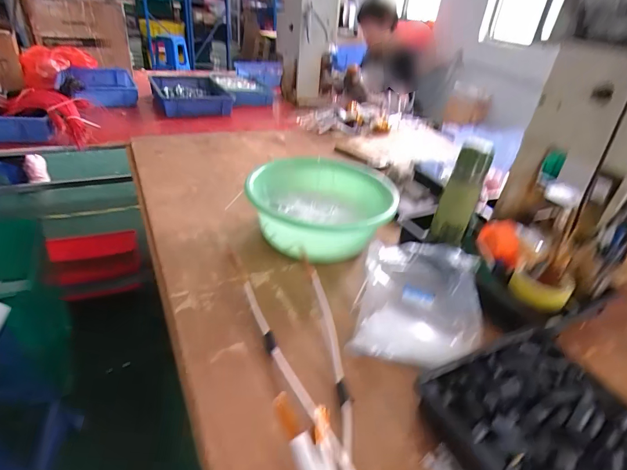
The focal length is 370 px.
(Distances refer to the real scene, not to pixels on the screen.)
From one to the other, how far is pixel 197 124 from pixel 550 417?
1.406 metres

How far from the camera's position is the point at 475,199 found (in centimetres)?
70.0

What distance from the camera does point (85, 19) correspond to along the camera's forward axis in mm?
1508

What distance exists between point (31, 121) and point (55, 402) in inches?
32.28

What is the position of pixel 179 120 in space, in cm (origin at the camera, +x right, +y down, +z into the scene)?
(-52.7, -44.9, 145.5)

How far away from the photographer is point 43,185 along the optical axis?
2.055 m

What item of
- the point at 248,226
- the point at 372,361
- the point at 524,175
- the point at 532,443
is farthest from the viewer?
the point at 524,175

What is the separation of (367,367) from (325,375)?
6.7 centimetres

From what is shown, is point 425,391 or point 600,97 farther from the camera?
point 600,97

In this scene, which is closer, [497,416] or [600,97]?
[497,416]

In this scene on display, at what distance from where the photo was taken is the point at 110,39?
1.616m

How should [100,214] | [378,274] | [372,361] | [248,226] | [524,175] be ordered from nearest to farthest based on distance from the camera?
[372,361] → [378,274] → [248,226] → [524,175] → [100,214]

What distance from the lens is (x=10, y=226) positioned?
125.0 cm

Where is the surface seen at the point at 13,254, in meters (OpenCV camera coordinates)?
(-1.004, 0.065, 1.235)

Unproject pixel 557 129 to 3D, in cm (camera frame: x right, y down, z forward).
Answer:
(54.8, -23.7, 83.1)

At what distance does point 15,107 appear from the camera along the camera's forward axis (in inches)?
42.60

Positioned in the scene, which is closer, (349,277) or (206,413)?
(206,413)

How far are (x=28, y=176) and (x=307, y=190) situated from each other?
88.08 inches

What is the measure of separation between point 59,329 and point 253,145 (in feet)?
3.075

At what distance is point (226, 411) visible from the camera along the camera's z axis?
470 millimetres

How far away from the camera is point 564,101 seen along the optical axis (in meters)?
0.781

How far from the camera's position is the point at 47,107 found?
3.540ft

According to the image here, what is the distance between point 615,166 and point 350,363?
0.604 meters
